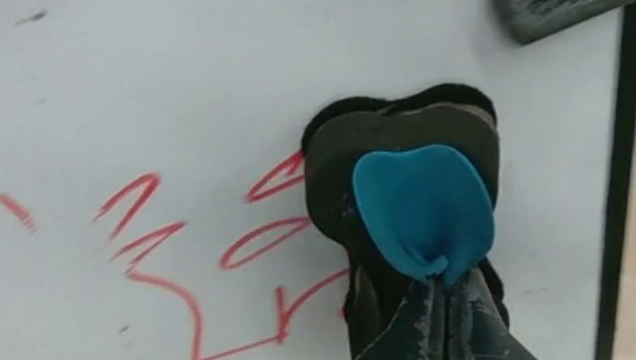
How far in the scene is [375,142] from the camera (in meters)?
0.12

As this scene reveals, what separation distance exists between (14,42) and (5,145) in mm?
21

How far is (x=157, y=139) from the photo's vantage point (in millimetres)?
152

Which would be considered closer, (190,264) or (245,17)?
(245,17)

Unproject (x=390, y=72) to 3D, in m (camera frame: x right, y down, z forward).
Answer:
(0.015, -0.022, 0.148)

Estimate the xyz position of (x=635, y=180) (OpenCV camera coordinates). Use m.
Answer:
(0.135, 0.000, 0.289)

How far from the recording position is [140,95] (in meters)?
0.15

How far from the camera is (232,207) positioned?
0.16 m

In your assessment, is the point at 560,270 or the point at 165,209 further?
the point at 560,270

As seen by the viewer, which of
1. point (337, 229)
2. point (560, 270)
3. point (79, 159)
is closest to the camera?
point (337, 229)

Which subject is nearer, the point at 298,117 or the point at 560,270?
the point at 298,117

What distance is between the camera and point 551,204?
0.17m

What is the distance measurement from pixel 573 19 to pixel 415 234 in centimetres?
4.8

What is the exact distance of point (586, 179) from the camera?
169 millimetres

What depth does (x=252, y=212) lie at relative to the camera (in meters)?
0.16

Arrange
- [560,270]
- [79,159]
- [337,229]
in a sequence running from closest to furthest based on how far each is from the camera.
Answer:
[337,229], [79,159], [560,270]

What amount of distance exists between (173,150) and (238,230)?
23mm

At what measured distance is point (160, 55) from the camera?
0.14m

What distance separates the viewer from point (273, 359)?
0.18 metres

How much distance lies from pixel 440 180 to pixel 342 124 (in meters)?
0.02

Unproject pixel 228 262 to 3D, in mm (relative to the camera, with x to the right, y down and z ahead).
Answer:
(-19, 19, 167)
